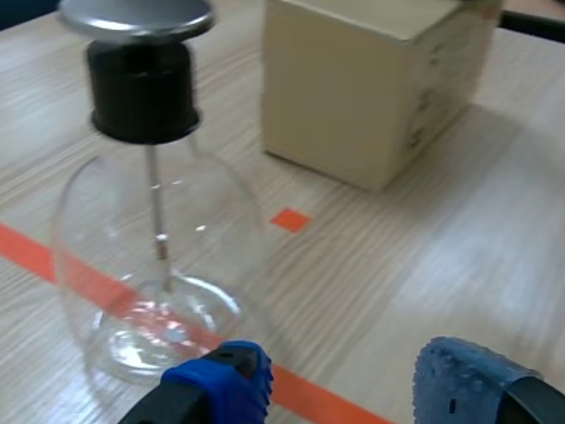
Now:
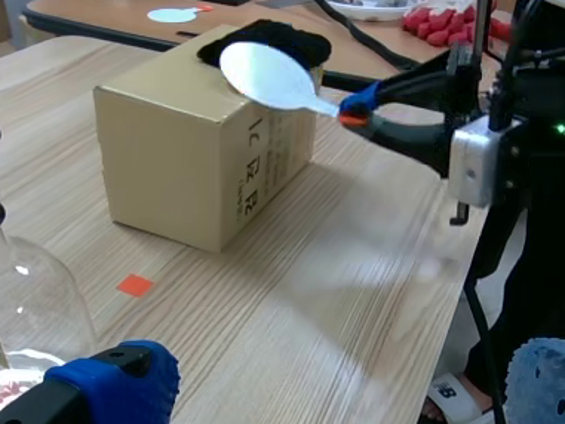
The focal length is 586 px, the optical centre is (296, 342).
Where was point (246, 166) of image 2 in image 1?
[420, 97]
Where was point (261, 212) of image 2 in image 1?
[422, 153]
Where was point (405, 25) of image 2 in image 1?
out of view
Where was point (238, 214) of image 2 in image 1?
[403, 150]
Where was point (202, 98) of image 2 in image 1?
[387, 12]
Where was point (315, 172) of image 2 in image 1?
[477, 114]
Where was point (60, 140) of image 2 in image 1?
[205, 66]
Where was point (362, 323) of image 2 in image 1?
[543, 282]
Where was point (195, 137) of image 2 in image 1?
[376, 56]
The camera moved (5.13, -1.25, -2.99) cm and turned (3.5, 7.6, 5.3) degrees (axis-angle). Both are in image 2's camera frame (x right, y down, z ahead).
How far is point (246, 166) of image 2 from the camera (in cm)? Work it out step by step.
Match in image 1: (420, 97)
Lens distortion: small
Corrected for the turn = (420, 97) rotated by (-3.5, -7.6, -5.3) degrees = (318, 135)
Parallax in x = 318 - 246 = 72 px
Pixels from centre = 318 - 296 = 22 px
Depth = (focal length * move right - pixels from centre * move ahead) / parallax = (586 * 5.13 - 22 * (-2.99)) / 72 = (3006.18 - (-65.78)) / 72 = 3071.96 / 72 = 42.7 cm
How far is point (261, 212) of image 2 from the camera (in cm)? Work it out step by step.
Match in image 1: (422, 153)
Lens distortion: small
Corrected for the turn = (422, 153) rotated by (-3.5, -7.6, -5.3) degrees = (325, 188)
Parallax in x = 325 - 261 = 64 px
Pixels from centre = 325 - 296 = 29 px
Depth = (focal length * move right - pixels from centre * move ahead) / parallax = (586 * 5.13 - 29 * (-2.99)) / 64 = (3006.18 - (-86.71)) / 64 = 3092.89 / 64 = 48.3 cm
